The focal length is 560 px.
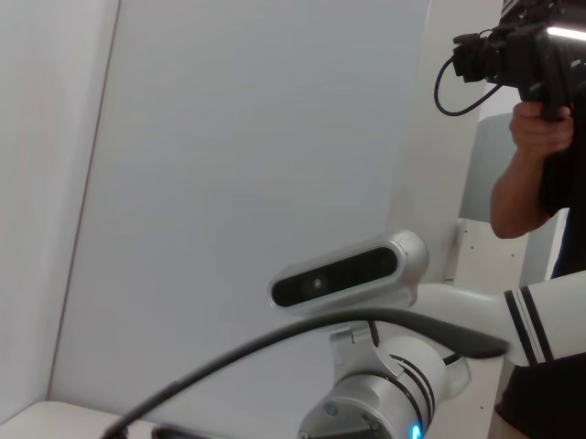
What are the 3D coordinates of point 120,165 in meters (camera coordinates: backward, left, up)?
(-0.721, 0.214, 0.074)

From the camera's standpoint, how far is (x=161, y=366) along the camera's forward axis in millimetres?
730

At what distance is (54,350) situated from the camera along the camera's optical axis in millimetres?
742

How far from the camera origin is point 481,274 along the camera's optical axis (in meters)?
1.575

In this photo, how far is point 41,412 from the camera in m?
0.704

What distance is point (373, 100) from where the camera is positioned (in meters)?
0.683

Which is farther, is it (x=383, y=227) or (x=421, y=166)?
(x=421, y=166)

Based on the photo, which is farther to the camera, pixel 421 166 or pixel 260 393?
pixel 421 166

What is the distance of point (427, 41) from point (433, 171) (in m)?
0.965

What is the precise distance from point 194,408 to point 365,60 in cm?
49.1

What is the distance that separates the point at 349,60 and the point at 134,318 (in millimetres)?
428

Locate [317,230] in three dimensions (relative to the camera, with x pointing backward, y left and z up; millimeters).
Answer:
(-697, -38, -11)

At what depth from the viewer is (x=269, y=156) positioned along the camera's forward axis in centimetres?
69.9

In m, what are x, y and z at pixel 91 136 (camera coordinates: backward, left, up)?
(-0.715, 0.249, 0.109)

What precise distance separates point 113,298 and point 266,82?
13.45 inches

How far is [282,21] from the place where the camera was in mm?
689

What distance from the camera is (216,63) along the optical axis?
70.0cm

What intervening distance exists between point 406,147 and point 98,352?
1.564 feet

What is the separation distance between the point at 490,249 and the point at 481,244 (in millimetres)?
27

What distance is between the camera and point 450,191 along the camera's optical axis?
5.279ft
